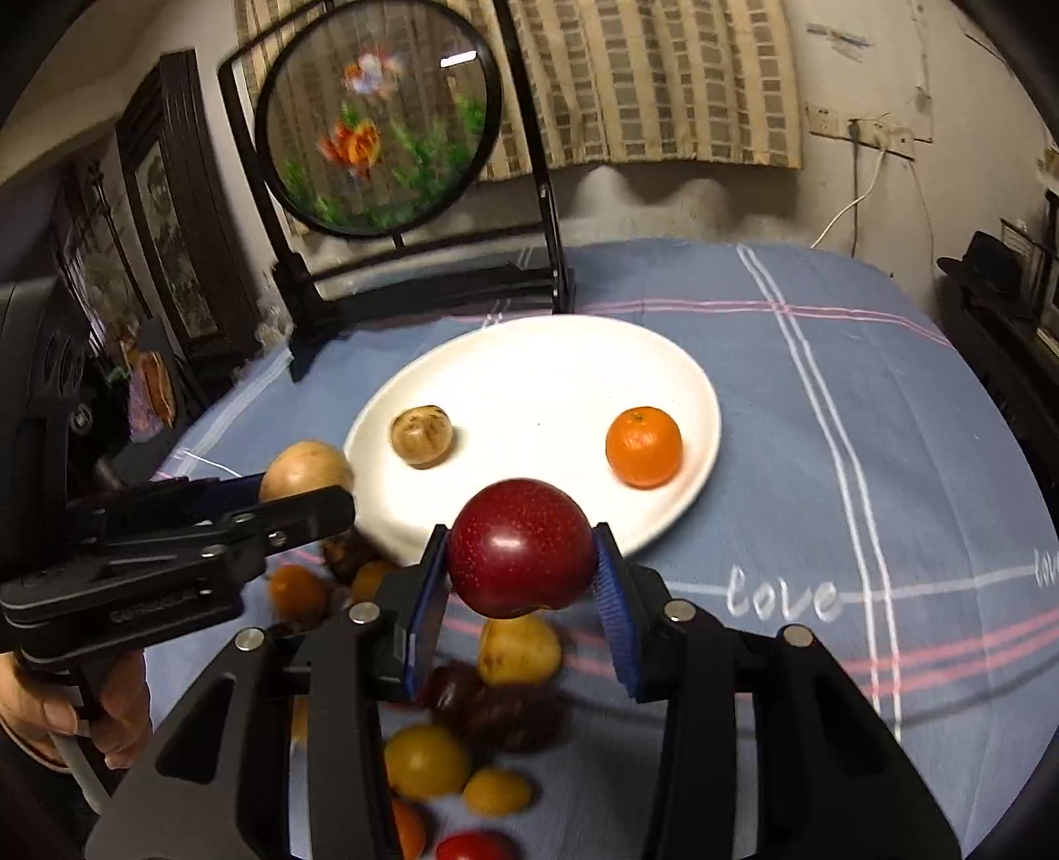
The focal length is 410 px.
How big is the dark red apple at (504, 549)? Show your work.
True size: about 3.9 cm
Opposite edges: (447, 560), (591, 533)
Apparent size = sqrt((591 - 447)^2 + (560 - 533)^2) = 147 px
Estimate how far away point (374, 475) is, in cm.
26.9
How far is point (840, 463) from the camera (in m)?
0.20
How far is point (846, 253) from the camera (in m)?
0.71
